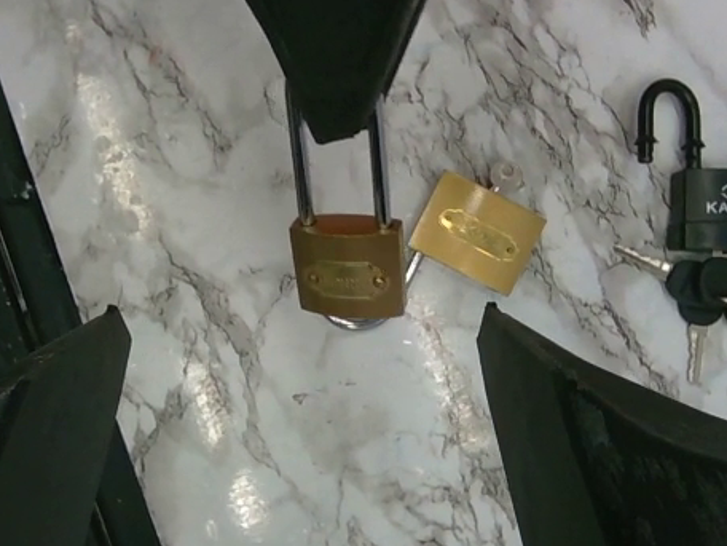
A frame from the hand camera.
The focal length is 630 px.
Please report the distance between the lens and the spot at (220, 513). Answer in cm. That's 37.8 cm.
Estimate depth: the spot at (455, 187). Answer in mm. It's about 362 mm away.
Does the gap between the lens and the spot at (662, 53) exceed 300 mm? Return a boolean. True
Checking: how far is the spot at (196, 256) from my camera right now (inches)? 14.5 in.
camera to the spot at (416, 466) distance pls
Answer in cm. Its depth is about 38.5 cm.
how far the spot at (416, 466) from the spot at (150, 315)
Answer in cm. The distance is about 18.4 cm.
